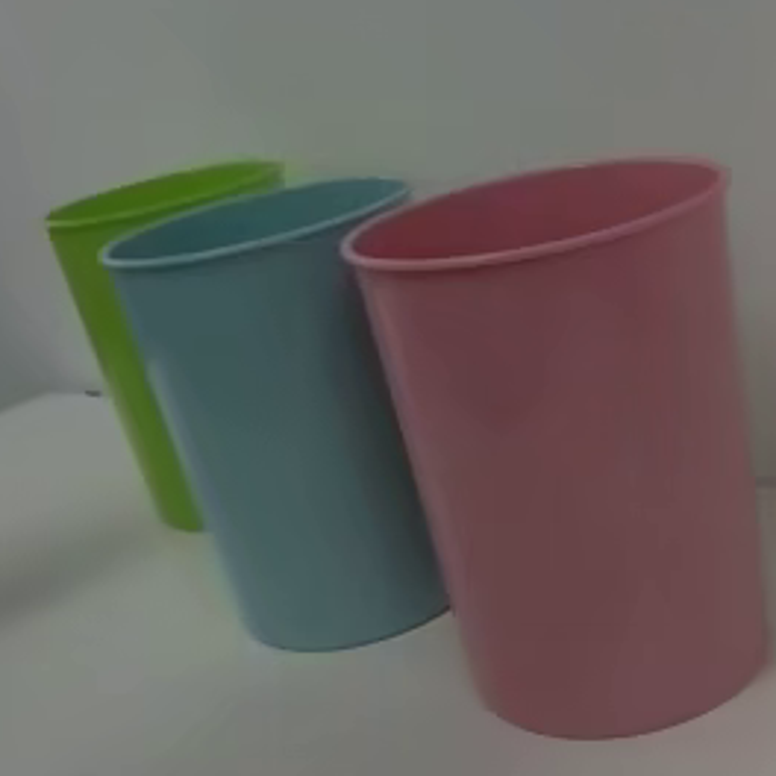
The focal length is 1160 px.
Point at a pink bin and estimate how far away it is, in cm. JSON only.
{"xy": [568, 401], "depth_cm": 42.6}
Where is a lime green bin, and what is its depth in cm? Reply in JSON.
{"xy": [74, 251], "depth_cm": 73.7}
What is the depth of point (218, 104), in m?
0.780
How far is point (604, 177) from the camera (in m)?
0.539
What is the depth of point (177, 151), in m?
0.833
